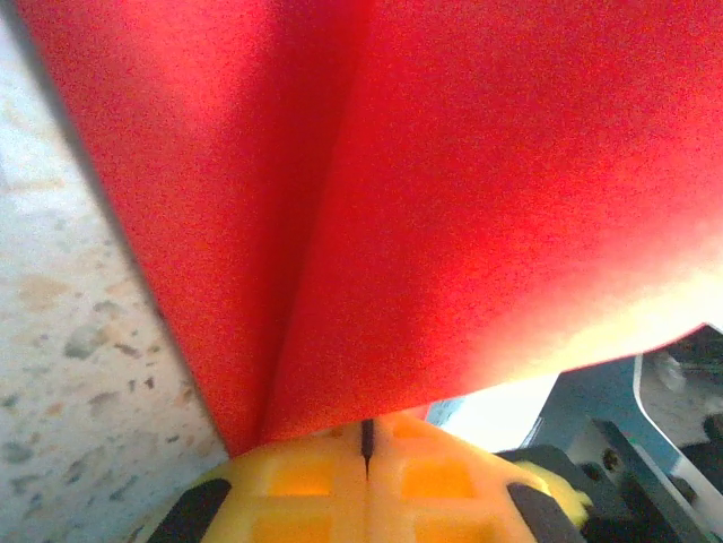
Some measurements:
Q: Find the depth of the point at (327, 475). Use millimetres. Roughly is fine.
A: 68 mm
Q: distance camera the paper plane located at (476, 181)
Use millimetres. Roughly is fine.
A: 54 mm
Q: Distance between the point at (166, 373) and the paper plane located at (476, 181) please
Use millimetres. Roughly is fine.
A: 44 mm
Q: Tell me the distance between the camera and the point at (294, 432). Use millimetres. Roughly is fine.
A: 67 mm
Q: What's the distance between the point at (337, 369) and the point at (465, 367)? Use millimetres. Roughly is fine.
A: 18 mm
Q: Estimate the distance that separates the point at (294, 432) and the point at (529, 489). Use millimetres. Roughly is fine.
A: 35 mm
Q: How far off is the point at (166, 373) from whoever took this picture? Use millimetres. Roughly is fine.
A: 51 mm
